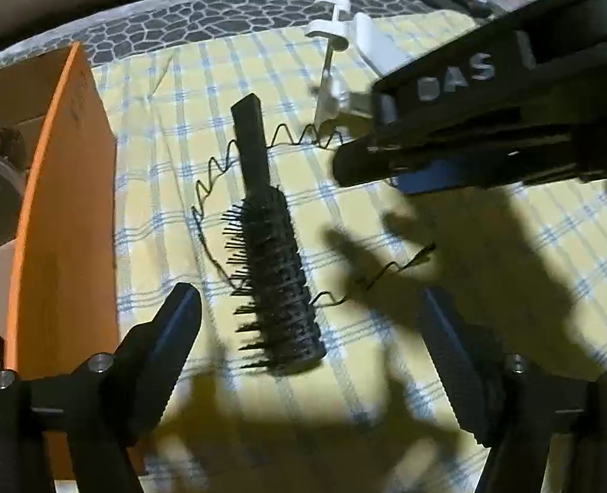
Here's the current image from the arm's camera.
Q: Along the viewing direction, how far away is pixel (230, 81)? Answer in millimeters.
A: 300 mm.
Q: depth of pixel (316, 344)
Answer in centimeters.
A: It's 16.2 cm away.
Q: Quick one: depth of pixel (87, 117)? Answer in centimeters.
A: Its depth is about 18.4 cm.
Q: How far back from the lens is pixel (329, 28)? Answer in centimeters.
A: 18.4 cm from the camera.
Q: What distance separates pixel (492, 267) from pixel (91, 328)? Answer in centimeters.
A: roughly 22.2 cm
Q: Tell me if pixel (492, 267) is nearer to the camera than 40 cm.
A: yes
